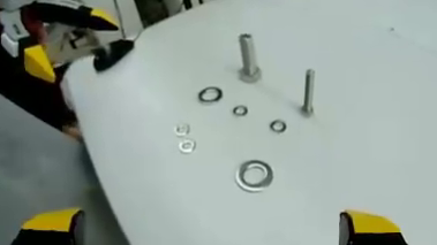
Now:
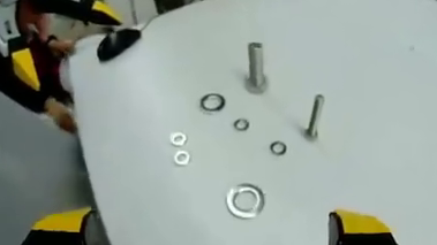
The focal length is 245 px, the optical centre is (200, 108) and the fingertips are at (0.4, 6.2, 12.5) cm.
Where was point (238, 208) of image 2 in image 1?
[247, 182]
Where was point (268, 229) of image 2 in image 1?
[277, 200]
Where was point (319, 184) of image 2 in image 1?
[320, 156]
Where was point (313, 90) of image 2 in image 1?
[304, 68]
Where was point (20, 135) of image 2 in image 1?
[27, 138]
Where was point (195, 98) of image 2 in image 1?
[193, 93]
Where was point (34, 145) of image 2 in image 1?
[41, 148]
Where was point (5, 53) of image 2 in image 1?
[14, 53]
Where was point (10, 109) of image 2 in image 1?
[16, 115]
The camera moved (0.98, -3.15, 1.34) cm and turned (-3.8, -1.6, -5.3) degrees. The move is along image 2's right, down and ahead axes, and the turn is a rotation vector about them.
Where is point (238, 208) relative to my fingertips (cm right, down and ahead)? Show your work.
Match in image 1: (247, 182)
Lens distortion: small
Corrected for the turn = (247, 182) rotated by (3.8, 1.6, 5.3) degrees = (247, 169)
Shift in y = 169 - 208 = -39 px
Pixels from centre = 169 - 108 = 61 px
Depth = (focal length * move down - pixels from centre * move ahead) / shift = (245 * (-3.15) - 61 * 1.34) / (-39) = (-771.75 - 81.74) / (-39) = -853.49 / (-39) = 21.9 cm
Right of the camera ≈ 3.7 cm
Down from the camera ≈ 9.5 cm
Offset = (right, down, depth) - fingertips = (3.7, 9.5, 21.9) - (0.4, 6.2, 12.5) = (3.3, 3.3, 9.4) cm
Is that point where the fingertips would close? no
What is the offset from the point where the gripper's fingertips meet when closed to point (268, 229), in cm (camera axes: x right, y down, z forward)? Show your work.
Match in image 1: (277, 200)
Lens distortion: too large to triangulate
Estimated depth ≈ 19.3 cm
Right of the camera ≈ 6.0 cm
Down from the camera ≈ 10.7 cm
Offset = (right, down, depth) - fingertips = (6.0, 10.7, 19.3) - (0.4, 6.2, 12.5) = (5.6, 4.5, 6.8) cm
Is that point where the fingertips would close? no
